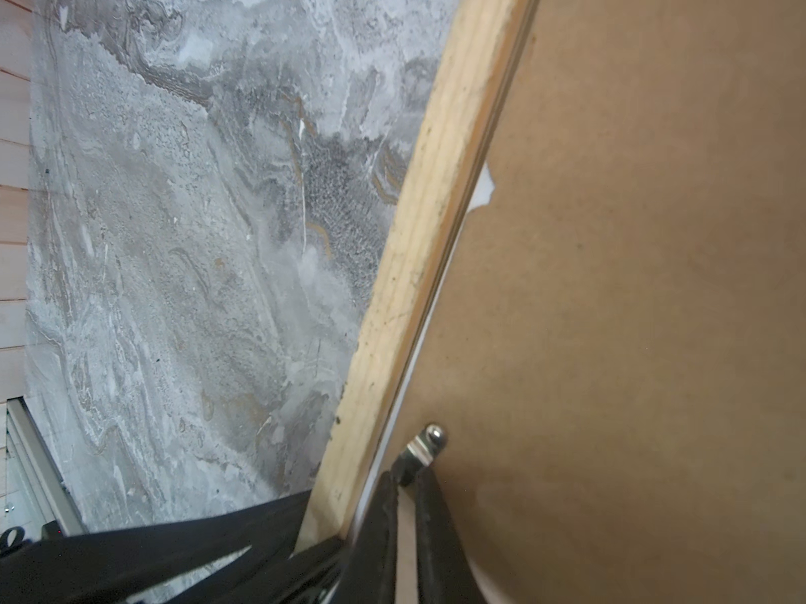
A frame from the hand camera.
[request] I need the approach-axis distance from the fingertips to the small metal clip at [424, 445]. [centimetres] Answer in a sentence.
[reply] Looking down the gripper's axis, the fingertips are behind the small metal clip at [424, 445] by 1.1 centimetres.
